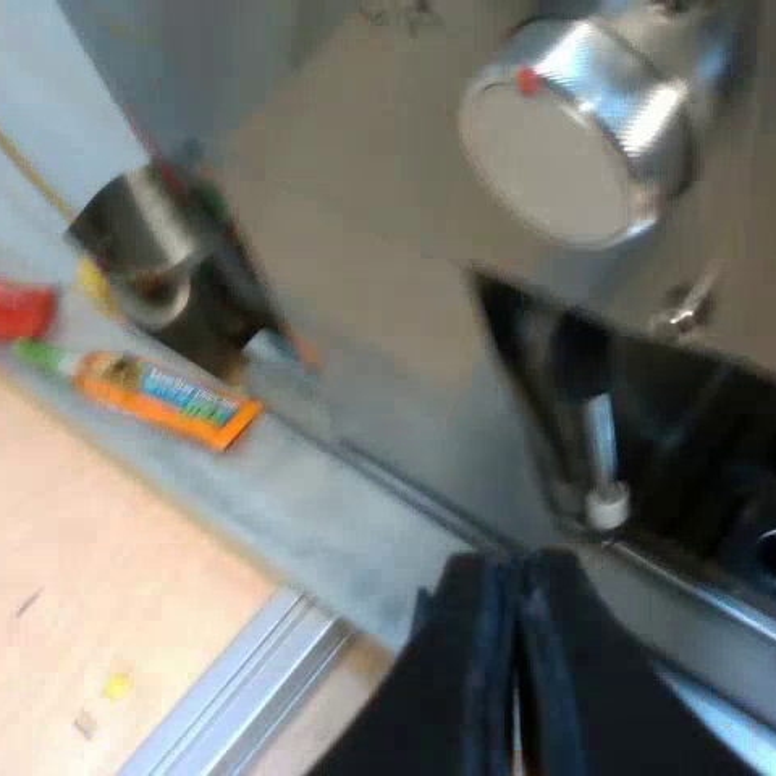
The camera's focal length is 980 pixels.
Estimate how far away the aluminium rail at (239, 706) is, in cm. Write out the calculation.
Physical size ~ 3.5 cm
Edges: (202, 674), (270, 734)
Size in pixels = sqrt((270 - 202)**2 + (734 - 674)**2) = 91 px
Depth = focal length * physical size / size in pixels = 980 * 3.5 / 91 = 37.7 cm
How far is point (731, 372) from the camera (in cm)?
38.9
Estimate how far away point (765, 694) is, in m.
0.324
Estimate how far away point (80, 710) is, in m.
0.408
